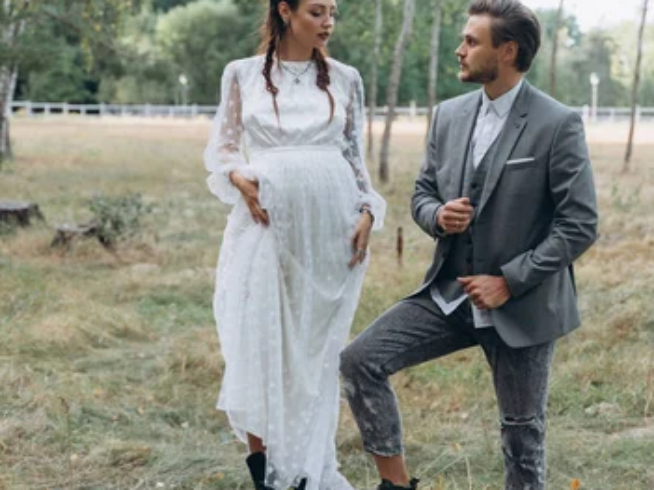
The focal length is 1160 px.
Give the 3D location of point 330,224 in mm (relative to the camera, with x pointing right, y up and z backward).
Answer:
(13, 72, -4073)

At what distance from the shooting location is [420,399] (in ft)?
24.4

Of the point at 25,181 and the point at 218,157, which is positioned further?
the point at 25,181

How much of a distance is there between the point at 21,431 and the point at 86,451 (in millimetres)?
489

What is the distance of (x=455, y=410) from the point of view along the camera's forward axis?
7283mm

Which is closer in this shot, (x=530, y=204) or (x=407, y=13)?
(x=530, y=204)

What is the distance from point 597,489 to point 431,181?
8.11 ft

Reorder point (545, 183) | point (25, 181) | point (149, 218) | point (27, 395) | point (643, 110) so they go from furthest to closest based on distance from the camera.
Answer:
point (643, 110) → point (25, 181) → point (149, 218) → point (27, 395) → point (545, 183)

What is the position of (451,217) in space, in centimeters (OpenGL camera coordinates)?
(39, 9, -367)

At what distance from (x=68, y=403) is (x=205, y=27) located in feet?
224

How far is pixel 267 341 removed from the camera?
4.01 metres

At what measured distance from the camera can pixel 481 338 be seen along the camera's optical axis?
3.83 metres

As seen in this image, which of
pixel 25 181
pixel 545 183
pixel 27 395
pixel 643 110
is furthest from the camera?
pixel 643 110

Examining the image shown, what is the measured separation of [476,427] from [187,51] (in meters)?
67.6

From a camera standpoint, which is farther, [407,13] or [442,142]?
[407,13]

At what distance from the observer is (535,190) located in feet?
12.1

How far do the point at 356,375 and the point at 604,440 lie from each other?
10.5 feet

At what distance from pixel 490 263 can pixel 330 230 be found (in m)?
0.63

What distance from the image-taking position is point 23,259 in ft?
40.6

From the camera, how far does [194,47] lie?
238ft

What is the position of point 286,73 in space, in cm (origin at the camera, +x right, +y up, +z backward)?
(-15, 61, -413)

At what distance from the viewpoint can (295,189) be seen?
13.2ft

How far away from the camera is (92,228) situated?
13154 millimetres
